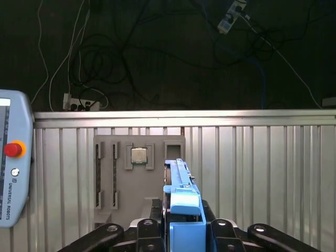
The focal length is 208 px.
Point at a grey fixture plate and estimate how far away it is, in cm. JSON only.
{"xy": [105, 173], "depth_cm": 46.5}
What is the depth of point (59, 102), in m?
1.313
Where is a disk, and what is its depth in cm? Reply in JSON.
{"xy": [178, 181], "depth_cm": 16.5}
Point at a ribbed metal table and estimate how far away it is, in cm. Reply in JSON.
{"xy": [262, 168], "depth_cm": 48.1}
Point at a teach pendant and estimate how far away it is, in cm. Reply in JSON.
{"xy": [13, 162], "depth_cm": 43.7}
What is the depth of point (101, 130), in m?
0.472
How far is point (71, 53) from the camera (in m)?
1.311
